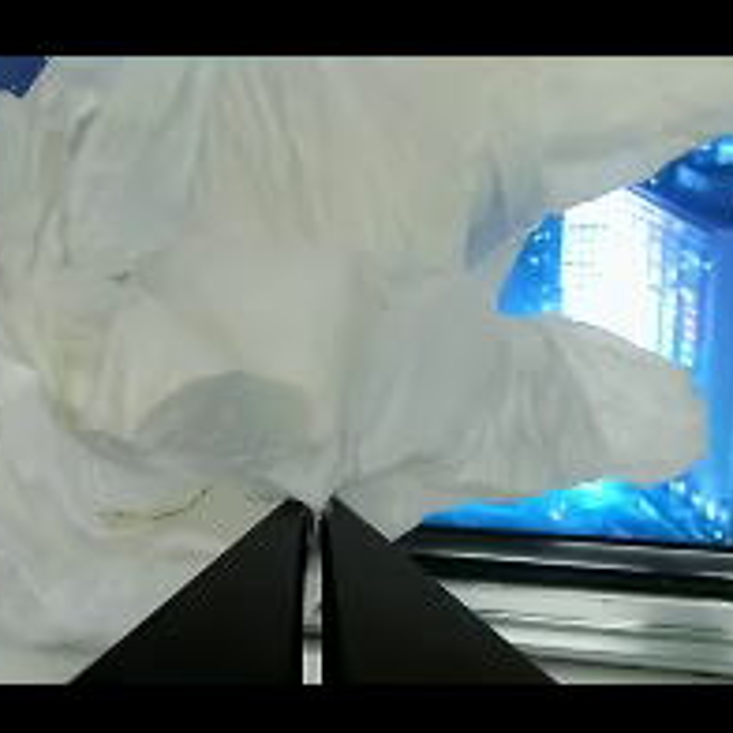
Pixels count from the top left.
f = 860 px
Q1. distance camera point 592,491
Use cm. Format: JSON
A1. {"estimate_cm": 42.8}

Q2. If I'm looking through this camera, how far away is point 626,577? Use cm. Format: JSON
A2. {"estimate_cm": 43.2}

Q3. Where along the depth axis is point 525,304, counting from the camera? Use cm. Format: JSON
A3. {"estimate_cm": 41.8}

